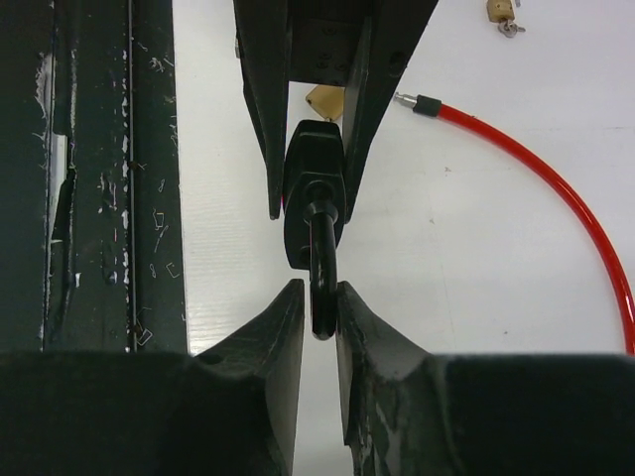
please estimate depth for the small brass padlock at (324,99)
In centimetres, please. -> 38.3 centimetres
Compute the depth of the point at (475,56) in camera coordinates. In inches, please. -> 17.6 inches
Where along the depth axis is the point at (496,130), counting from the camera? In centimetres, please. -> 41.7 centimetres
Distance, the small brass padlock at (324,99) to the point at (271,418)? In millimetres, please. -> 362 millimetres
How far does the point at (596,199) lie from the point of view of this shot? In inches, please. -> 17.0 inches
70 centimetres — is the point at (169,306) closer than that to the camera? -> yes
